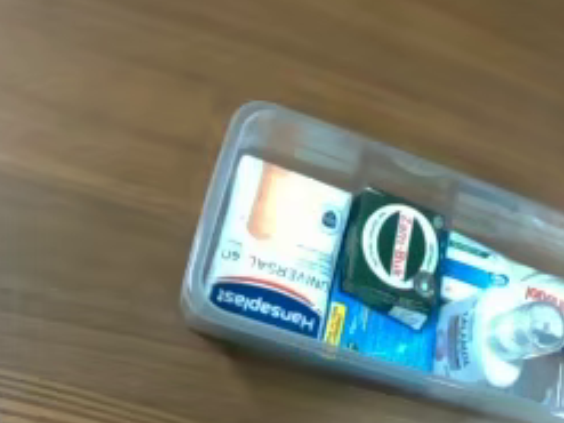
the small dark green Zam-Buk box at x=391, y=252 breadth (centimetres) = 7
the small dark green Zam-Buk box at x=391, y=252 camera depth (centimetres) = 48
